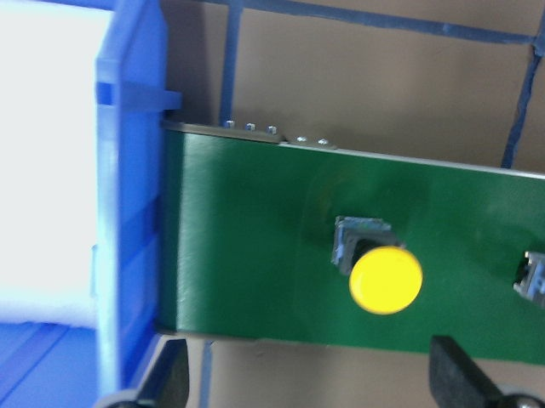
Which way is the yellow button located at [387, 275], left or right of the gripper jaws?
right

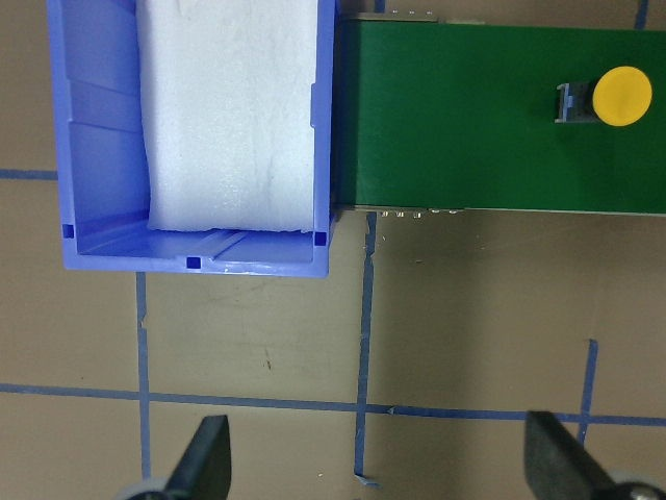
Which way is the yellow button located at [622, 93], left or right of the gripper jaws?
right

